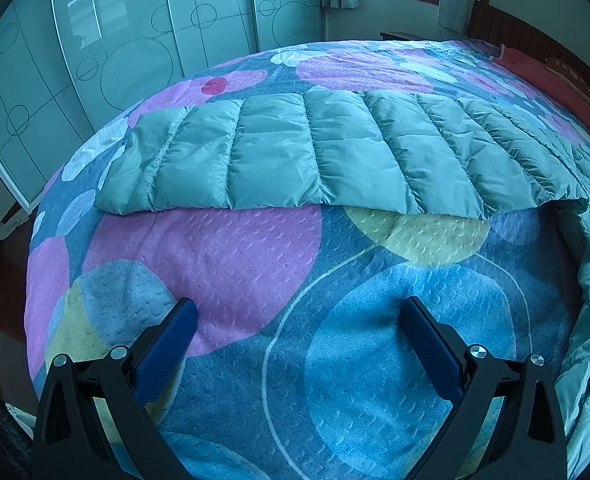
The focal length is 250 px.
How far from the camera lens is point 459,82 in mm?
279

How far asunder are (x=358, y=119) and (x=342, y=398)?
17.2cm

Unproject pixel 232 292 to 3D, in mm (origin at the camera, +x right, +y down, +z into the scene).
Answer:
(-28, 24, 107)

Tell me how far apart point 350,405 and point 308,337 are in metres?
0.03

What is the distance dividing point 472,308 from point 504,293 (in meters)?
0.03

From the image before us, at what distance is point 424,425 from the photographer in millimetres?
69

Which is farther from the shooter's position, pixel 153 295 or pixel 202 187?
pixel 202 187

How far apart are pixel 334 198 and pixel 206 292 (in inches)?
3.04

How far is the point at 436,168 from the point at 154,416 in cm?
20.2

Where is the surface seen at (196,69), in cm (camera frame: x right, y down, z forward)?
(-70.4, -118.4, 131.9)

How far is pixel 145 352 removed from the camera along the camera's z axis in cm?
6.7

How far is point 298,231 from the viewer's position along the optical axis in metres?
0.12

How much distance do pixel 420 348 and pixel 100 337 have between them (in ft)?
0.50

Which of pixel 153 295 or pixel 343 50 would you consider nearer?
pixel 153 295

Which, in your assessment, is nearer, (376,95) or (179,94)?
(376,95)

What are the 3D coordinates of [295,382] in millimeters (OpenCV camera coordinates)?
(0, 56, 85)

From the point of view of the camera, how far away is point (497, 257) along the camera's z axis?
0.11 metres

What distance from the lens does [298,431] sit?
0.240 ft

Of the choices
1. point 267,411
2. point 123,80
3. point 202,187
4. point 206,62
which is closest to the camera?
point 267,411

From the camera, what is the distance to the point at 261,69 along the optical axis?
0.848 ft

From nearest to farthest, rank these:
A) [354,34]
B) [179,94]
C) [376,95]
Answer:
[376,95] < [179,94] < [354,34]

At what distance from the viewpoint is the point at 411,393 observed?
0.257 feet

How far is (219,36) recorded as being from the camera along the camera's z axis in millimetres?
1238
